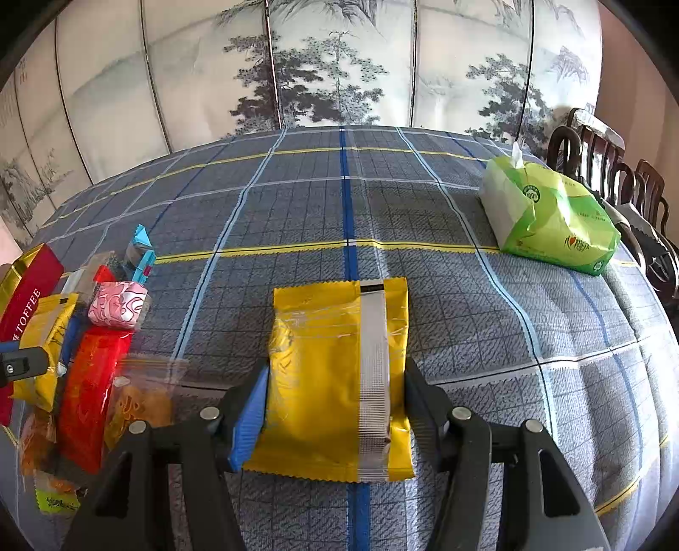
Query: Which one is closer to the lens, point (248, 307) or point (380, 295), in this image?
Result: Point (380, 295)
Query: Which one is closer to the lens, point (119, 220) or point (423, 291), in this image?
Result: Point (423, 291)
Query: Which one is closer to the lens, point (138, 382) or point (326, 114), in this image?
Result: Point (138, 382)
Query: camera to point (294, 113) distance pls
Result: 74.5 centimeters
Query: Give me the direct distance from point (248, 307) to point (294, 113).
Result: 87.2 centimeters
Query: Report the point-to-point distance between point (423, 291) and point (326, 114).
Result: 88.1 centimeters
